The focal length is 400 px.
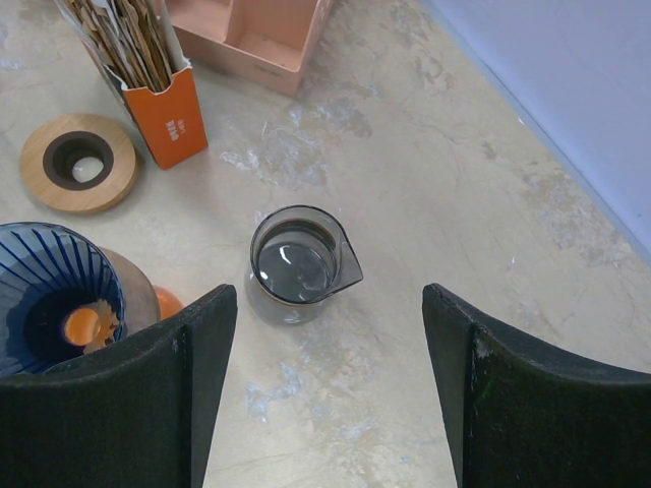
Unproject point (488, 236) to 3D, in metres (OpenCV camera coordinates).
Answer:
(0.180, -0.015, 0.458)

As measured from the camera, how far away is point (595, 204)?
1.627 ft

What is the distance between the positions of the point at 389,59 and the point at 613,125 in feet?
0.90

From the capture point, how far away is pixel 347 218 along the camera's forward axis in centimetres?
43.4

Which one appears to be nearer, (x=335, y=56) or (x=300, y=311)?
(x=300, y=311)

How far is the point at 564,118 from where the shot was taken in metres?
0.50

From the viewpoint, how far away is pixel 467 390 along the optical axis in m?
0.10

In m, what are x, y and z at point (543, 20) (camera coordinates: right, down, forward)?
(0.241, -0.261, 0.451)

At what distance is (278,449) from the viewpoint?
1.206ft

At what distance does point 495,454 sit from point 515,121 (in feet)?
1.66

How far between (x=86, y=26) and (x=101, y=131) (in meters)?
0.11

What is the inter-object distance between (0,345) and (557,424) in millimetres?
274

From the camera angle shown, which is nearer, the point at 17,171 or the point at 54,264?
the point at 54,264

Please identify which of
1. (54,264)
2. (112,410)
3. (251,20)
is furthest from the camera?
(251,20)

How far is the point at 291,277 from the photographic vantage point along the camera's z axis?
0.30 metres

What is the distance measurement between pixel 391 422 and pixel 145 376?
35.8 cm

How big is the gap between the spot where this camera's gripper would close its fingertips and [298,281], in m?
0.15

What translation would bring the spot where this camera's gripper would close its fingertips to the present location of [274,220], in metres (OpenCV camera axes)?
(-0.041, -0.037, 0.139)

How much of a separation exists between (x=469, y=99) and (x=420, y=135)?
0.295 feet

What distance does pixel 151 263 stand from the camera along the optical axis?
38.7 cm

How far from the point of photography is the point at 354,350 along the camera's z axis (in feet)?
1.32

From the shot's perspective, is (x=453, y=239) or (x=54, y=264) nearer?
(x=54, y=264)

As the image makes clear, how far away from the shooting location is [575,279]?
0.47m

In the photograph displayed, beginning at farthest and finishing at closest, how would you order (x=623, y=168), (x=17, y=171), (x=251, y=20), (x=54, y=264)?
(x=623, y=168)
(x=251, y=20)
(x=17, y=171)
(x=54, y=264)

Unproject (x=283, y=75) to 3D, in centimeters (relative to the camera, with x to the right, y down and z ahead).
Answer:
(-5.3, -18.6, 42.7)

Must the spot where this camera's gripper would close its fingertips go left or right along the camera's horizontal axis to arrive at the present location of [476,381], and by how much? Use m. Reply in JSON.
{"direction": "right", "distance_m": 0.036}

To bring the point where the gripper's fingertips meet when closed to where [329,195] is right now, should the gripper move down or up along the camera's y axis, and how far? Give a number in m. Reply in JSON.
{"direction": "up", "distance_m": 0.074}
